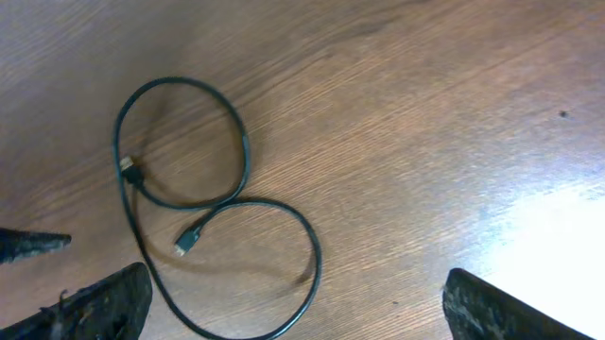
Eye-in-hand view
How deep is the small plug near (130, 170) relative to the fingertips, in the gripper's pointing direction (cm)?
21.1 centimeters
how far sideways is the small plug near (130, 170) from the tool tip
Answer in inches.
Left by 6.9 inches
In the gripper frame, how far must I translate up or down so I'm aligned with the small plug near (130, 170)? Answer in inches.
Down by 2.3 inches
